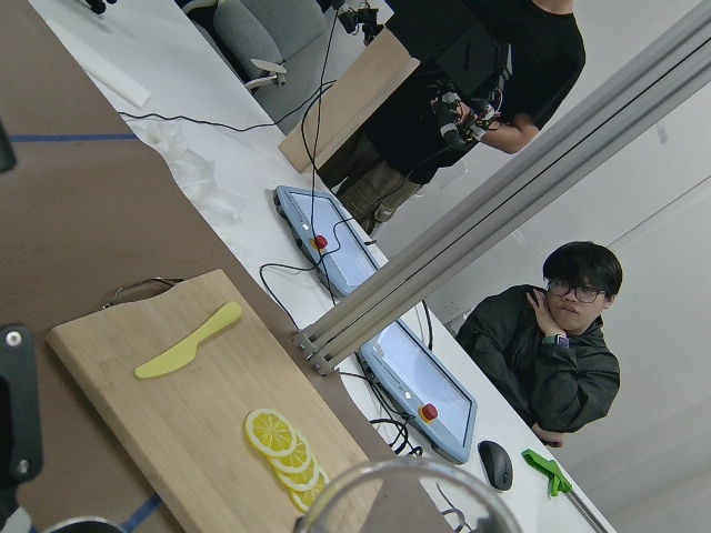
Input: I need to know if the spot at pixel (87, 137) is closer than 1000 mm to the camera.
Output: yes
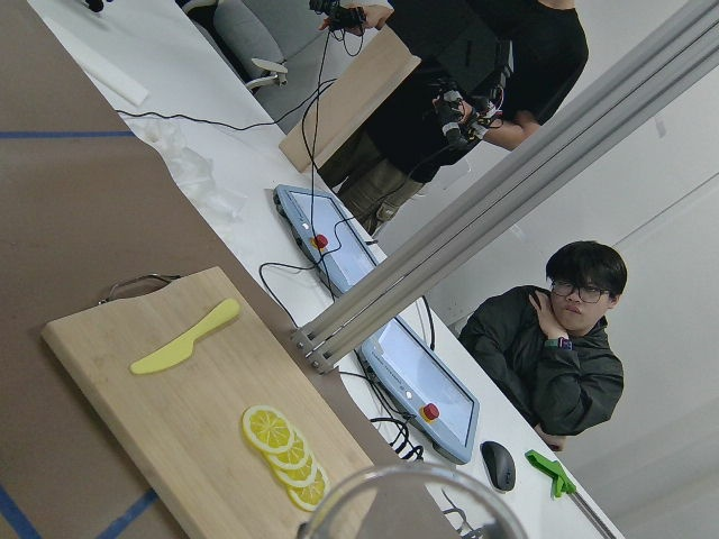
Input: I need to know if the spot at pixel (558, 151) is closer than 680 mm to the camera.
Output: yes
